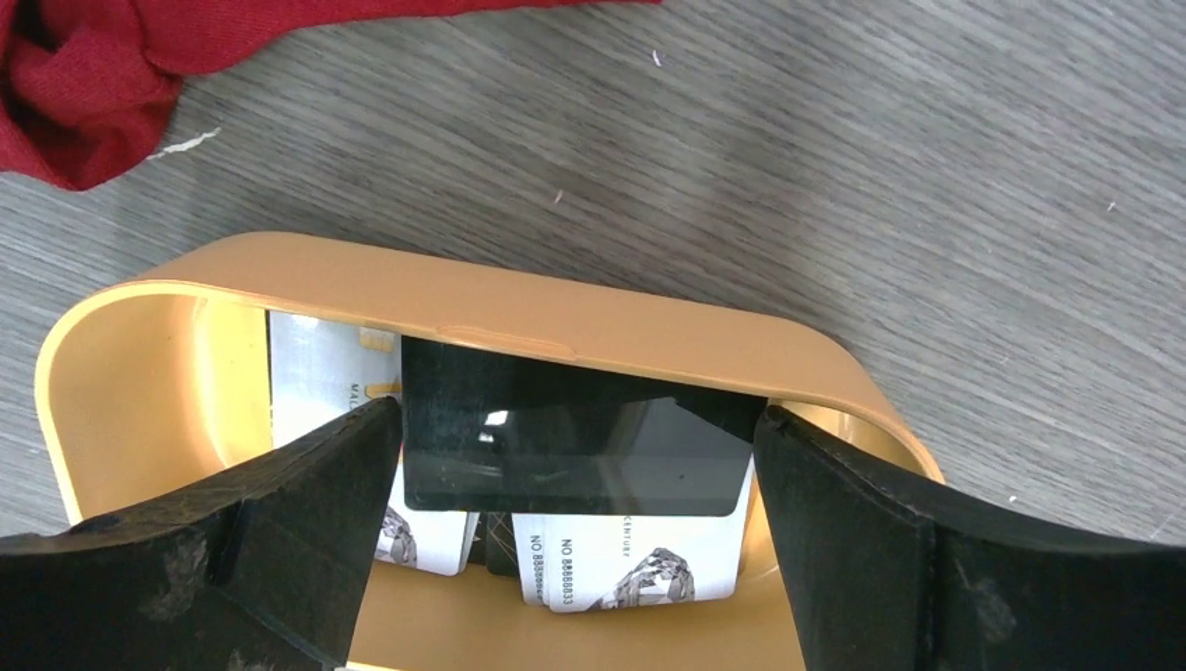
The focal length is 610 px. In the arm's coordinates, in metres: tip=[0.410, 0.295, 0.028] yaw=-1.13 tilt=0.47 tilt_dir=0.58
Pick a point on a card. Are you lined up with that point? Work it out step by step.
Card: pixel (624, 559)
Going straight down, the gripper lands at: (573, 416)
Error right in the image ≈ 0.014 m
Error up in the image ≈ -0.045 m
Image right, in the arm's axes = (cos(yaw), sin(yaw)) = (cos(-1.13), sin(-1.13)) = (0.427, -0.904)
Image up, in the arm's axes = (-sin(yaw), cos(yaw)) = (0.904, 0.427)
Move = error right · image right + error up · image up = 0.014 · (0.427, -0.904) + (-0.045) · (0.904, 0.427) = (-0.035, -0.032) m
Goal = tip + move = (0.410, 0.295) + (-0.035, -0.032) = (0.375, 0.263) m
Distance to move = √((-0.035)² + (-0.032)²) = 0.047 m
Lined up (within 0.02 m)? 0.047 ≥ 0.02, so no
